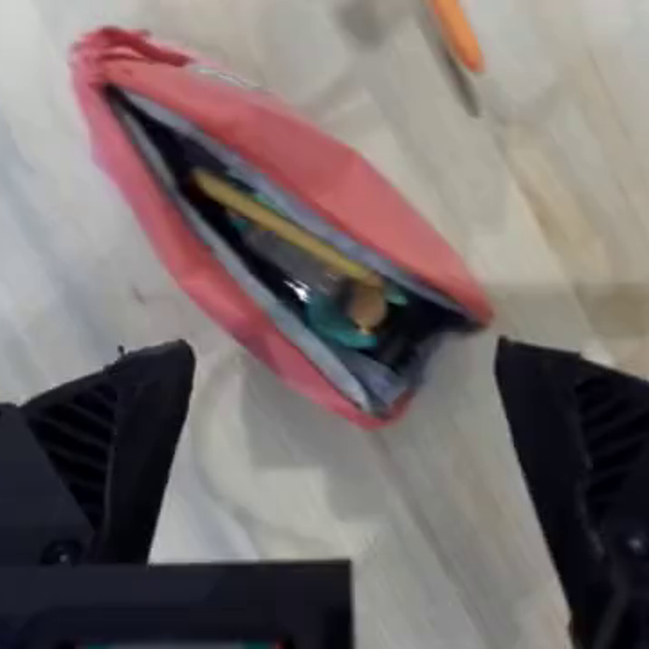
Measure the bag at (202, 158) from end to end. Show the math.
Actual size ~ 21.4 cm
Edges: (76, 40), (425, 367)
Size in the image = sqrt((425 - 76)**2 + (367 - 40)**2) = 478 px
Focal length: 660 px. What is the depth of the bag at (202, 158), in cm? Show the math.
Distance = focal length * actual size / size in the image = 660 * 21.4 / 478 = 29.5 cm
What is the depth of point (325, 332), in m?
0.322
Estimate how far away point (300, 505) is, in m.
0.376
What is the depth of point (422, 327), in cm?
33.5
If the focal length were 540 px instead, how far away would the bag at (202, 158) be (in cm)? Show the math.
Distance = focal length * actual size / size in the image = 540 * 21.4 / 478 = 24.2 cm
